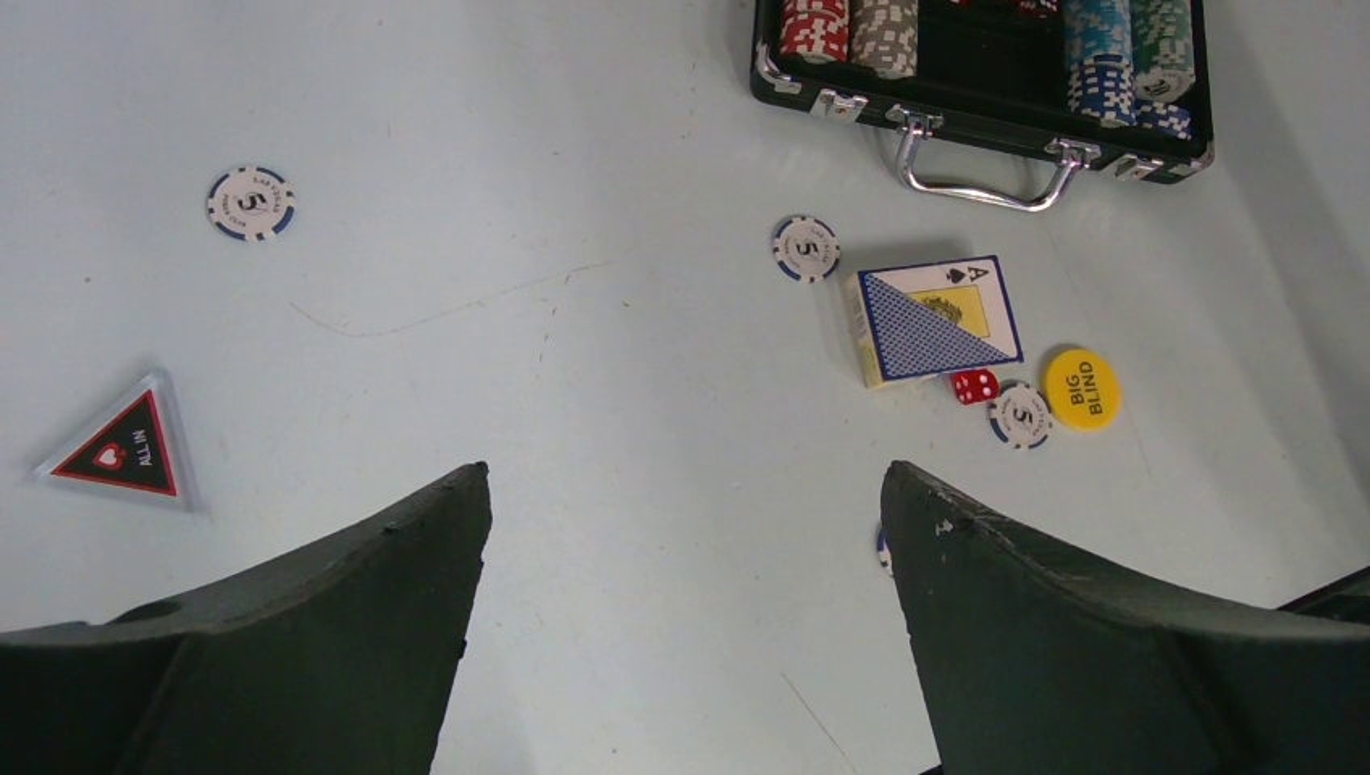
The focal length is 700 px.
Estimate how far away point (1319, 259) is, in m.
0.478
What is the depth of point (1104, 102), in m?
0.413
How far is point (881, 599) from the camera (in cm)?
37.6
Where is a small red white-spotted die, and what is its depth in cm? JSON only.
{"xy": [973, 383], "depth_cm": 40.6}
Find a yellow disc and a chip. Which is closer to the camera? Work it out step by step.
Yellow disc: at (1081, 388), depth ≈ 42.0 cm
Chip: at (249, 205), depth ≈ 35.5 cm
Compare the depths: 35.5 < 42.0
Closer: chip
